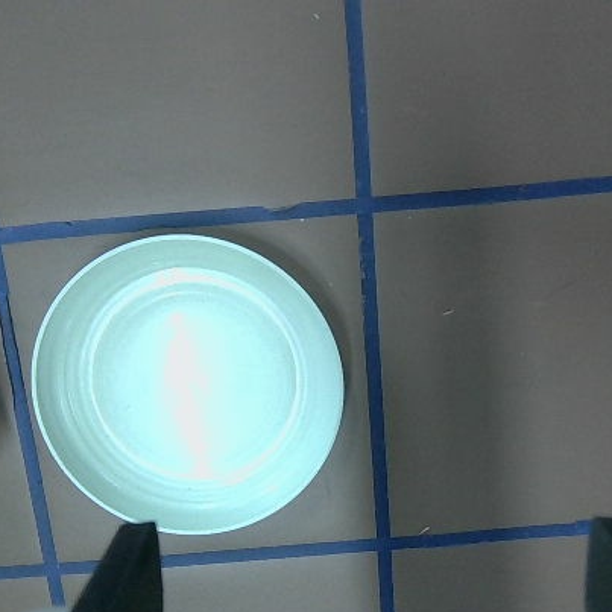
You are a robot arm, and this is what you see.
how much to nudge the hand left or right for the plate at pixel 67,380
A. 0.183 metres to the left
B. 0.183 metres to the right
Answer:
A
What is the distance between the camera and the plate at pixel 67,380?
A. 0.171 metres
B. 0.104 metres
C. 0.460 metres
D. 0.280 metres
Answer:
C
